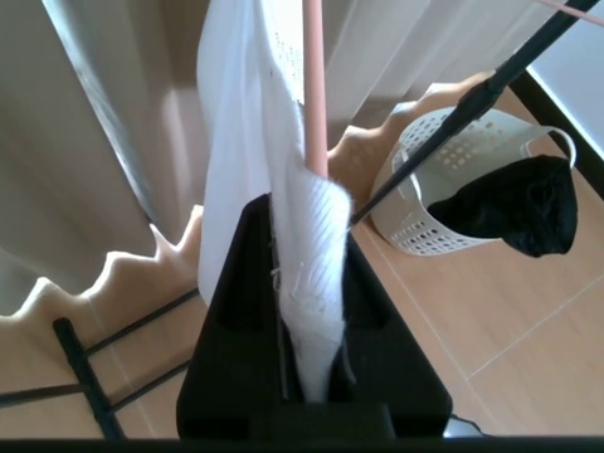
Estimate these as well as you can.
What's nearer the camera in this picture, point (x=488, y=283) or point (x=174, y=285)?
point (x=174, y=285)

Work out whether point (x=451, y=87) or point (x=405, y=239) is the more distant one.
point (x=451, y=87)

I'd like the distance from the camera to point (x=522, y=402). Round it.
4 ft

how far between point (x=174, y=285) and point (x=488, y=283)
Round it.
3 ft

What's the distance from my viewpoint to point (x=407, y=113)? Round it.
5 ft

Measure how far point (x=405, y=239) and point (x=407, y=113) are from each other. Round it.
2 ft

Give an estimate of the distance between point (x=522, y=402) and point (x=451, y=87). Round it.
4 ft

